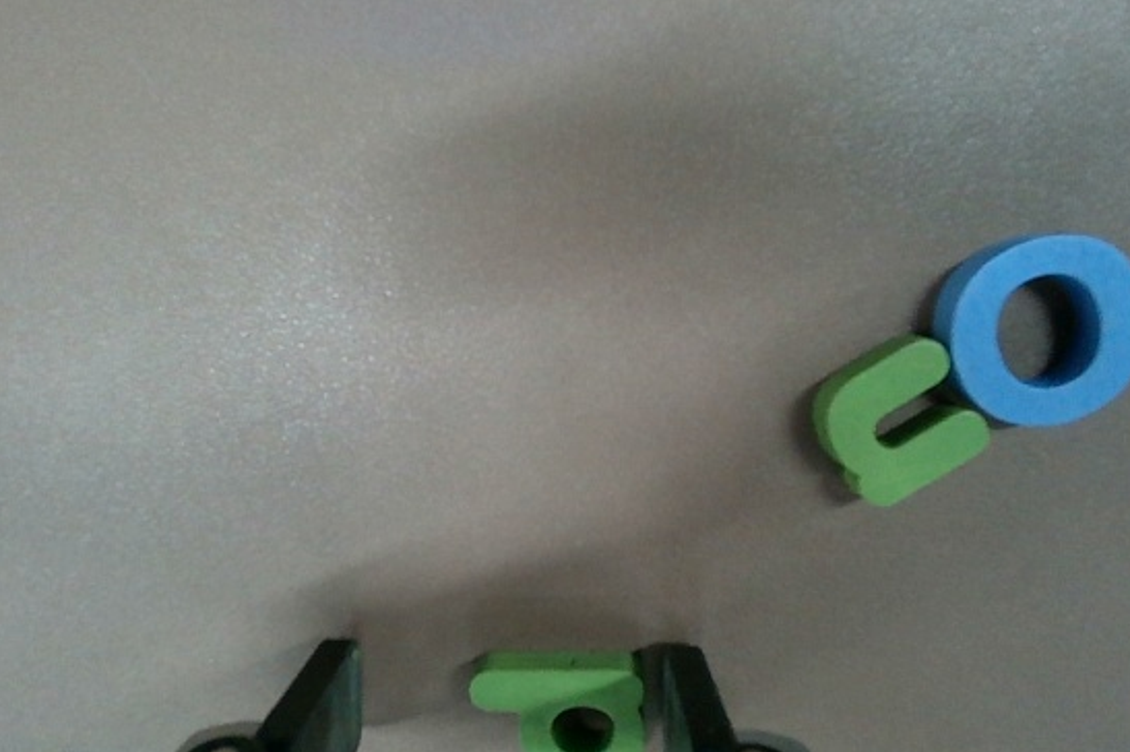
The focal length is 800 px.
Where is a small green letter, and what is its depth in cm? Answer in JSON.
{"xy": [887, 465], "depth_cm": 13.7}
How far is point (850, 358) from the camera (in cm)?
14.2
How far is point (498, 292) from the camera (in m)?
0.141
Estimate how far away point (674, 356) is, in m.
0.142
